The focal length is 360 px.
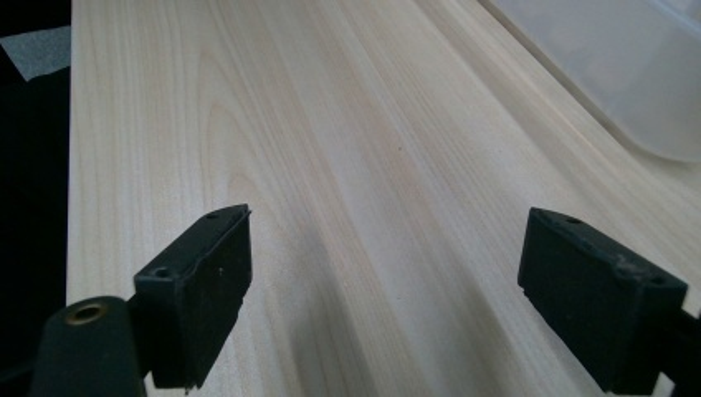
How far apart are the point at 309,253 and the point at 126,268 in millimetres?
70

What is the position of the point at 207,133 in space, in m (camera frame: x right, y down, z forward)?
(-0.065, -0.030, 0.164)

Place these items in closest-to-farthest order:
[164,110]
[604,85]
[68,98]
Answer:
[604,85] → [164,110] → [68,98]

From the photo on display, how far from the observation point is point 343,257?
0.425 ft

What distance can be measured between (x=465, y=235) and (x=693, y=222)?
7.9 cm

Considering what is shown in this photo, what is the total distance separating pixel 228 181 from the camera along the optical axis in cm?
15.0

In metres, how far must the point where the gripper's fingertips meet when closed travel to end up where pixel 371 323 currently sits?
0.035

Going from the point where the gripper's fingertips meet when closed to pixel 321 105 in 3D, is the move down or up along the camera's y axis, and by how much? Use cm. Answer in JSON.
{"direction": "up", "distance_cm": 5.0}

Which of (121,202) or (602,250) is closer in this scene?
(602,250)

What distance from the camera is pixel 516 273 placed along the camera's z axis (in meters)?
0.121

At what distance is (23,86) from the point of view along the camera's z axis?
29.0cm

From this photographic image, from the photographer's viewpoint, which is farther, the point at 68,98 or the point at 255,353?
the point at 68,98

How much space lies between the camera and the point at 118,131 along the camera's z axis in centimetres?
17.0

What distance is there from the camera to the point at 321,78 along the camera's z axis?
175mm

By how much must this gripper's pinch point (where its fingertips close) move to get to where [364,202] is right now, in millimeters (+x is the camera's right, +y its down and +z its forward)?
(-3, -5, 27)

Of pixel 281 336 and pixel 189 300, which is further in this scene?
pixel 281 336

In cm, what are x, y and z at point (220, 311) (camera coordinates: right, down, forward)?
(-2.7, 2.4, 7.5)

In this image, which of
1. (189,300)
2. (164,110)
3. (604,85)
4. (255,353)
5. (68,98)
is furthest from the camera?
(68,98)

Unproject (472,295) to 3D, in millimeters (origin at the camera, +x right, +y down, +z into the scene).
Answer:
(41, 32, 119)

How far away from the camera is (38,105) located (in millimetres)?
273

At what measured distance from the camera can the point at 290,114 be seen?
0.542ft

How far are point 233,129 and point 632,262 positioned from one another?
0.493 ft

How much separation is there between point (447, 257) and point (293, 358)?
62 mm

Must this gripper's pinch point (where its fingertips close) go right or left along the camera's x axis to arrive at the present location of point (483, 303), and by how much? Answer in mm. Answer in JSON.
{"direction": "right", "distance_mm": 35}

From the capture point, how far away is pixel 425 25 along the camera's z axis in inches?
7.39

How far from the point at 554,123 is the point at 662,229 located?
55 mm

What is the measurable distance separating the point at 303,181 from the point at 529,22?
12.6 cm
